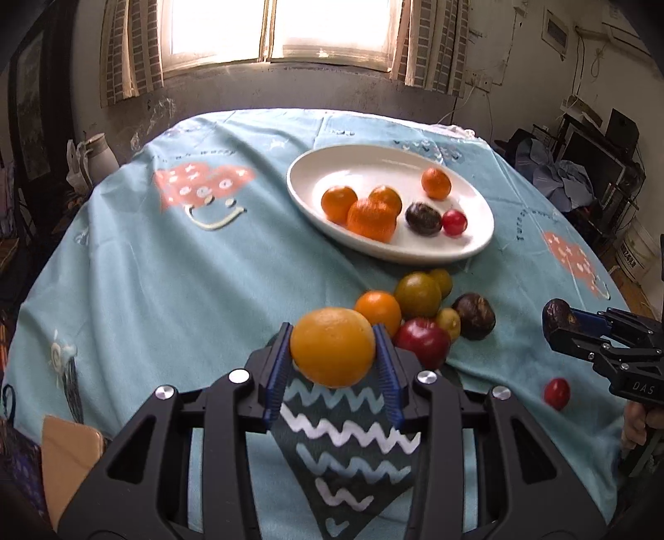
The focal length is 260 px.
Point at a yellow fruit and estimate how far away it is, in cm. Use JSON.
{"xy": [333, 342], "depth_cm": 9.7}
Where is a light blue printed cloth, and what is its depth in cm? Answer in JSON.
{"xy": [150, 298], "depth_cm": 17.6}
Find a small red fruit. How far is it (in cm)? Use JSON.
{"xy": [455, 222], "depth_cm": 25.7}
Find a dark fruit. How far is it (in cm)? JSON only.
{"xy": [478, 317], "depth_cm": 18.0}
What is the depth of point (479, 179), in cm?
39.5
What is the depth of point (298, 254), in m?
0.23
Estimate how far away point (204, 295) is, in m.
0.19
